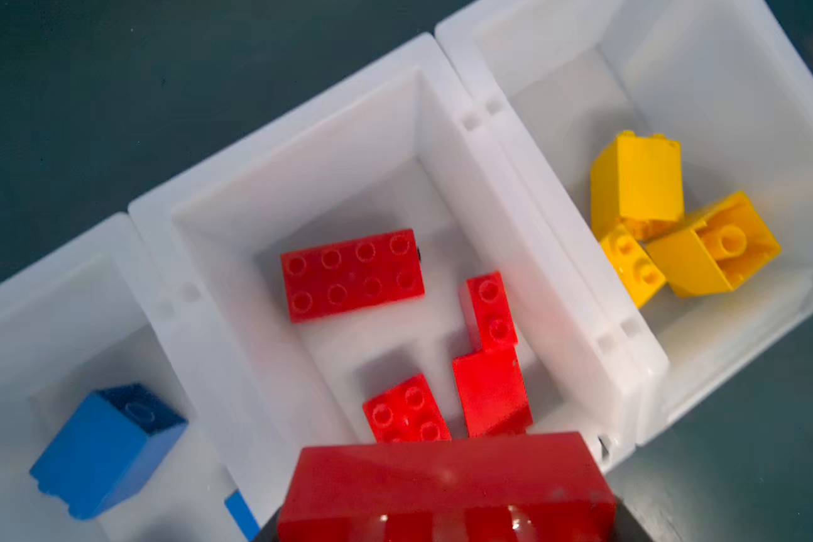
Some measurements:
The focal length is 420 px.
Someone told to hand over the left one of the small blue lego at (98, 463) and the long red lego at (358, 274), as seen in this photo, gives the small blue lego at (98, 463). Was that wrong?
no
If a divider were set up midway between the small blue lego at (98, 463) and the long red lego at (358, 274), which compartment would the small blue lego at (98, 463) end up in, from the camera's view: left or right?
left
